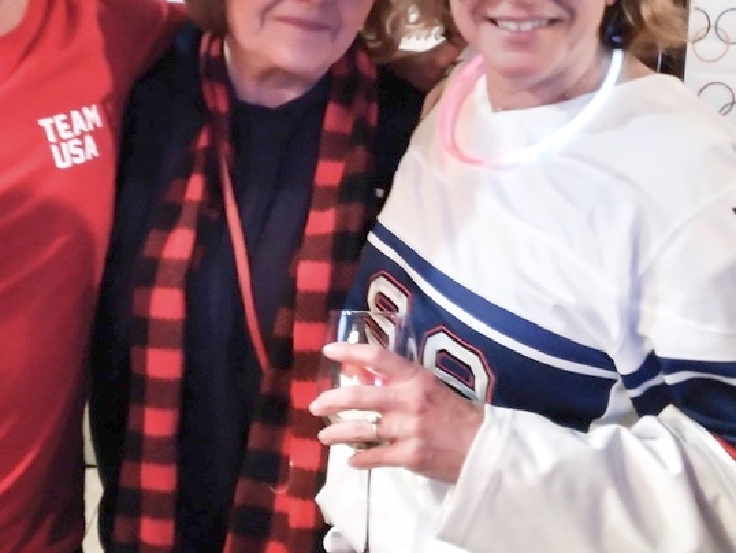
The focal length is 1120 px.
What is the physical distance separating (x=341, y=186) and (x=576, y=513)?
0.45 m

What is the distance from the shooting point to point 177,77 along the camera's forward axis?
54.0 inches

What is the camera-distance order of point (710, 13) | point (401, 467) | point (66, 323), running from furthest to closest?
point (710, 13) > point (66, 323) > point (401, 467)

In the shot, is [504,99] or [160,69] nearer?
[504,99]

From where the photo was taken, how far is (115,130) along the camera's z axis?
4.34ft

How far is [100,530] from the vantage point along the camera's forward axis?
1.43 metres

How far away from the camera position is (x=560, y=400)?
1102 millimetres

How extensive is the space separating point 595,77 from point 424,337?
318 mm

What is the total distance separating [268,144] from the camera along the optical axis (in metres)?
1.32

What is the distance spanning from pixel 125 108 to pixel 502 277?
0.54 m

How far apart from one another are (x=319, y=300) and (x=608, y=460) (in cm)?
36

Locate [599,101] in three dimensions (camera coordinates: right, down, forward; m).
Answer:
(0.23, -0.17, 1.11)

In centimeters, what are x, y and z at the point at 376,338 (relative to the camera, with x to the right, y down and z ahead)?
(1, 6, 105)

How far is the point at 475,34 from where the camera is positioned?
1139 millimetres

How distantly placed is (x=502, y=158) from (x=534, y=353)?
0.65 feet

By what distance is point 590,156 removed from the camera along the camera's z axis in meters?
1.07

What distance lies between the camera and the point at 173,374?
125cm

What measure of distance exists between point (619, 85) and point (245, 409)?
55 cm

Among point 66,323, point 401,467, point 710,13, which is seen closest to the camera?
point 401,467

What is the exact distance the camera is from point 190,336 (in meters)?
1.28

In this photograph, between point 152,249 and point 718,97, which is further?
point 718,97

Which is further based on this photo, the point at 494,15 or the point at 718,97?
the point at 718,97

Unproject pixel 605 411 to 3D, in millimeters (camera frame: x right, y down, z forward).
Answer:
(223, 125, 1102)
